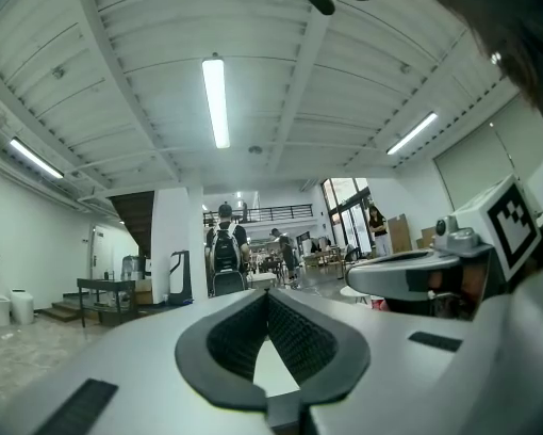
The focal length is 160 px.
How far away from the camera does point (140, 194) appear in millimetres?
2883

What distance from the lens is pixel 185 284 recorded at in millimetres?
2627

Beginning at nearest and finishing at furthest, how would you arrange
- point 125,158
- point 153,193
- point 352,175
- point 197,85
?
point 197,85 < point 125,158 < point 153,193 < point 352,175

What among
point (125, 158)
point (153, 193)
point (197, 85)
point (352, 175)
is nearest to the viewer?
point (197, 85)

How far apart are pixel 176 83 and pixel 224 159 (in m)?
1.546

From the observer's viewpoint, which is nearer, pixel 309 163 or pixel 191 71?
pixel 191 71

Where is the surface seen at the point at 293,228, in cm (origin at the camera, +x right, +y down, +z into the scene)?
(78.1, 40.1, 568.0)

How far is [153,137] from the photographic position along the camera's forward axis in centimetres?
173.2

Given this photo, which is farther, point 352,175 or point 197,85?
point 352,175

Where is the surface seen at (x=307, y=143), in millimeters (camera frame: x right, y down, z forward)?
(580, -1192, 2408)

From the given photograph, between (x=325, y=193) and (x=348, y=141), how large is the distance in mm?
3404

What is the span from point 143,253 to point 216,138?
3982 millimetres

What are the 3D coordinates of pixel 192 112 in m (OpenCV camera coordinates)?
(-0.978, -1.304, 1.636)

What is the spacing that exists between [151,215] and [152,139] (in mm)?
2209

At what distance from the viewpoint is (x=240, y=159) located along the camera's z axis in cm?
279.8

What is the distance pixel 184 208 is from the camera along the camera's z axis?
319.0cm

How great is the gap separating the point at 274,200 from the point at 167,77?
16.146 ft

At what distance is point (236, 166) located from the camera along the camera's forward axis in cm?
301.7

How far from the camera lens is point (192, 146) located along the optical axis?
2185 mm

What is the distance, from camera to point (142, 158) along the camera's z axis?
214.8 centimetres

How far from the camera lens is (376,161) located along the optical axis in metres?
3.476

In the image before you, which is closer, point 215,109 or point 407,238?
point 215,109

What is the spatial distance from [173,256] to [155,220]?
78.1 centimetres
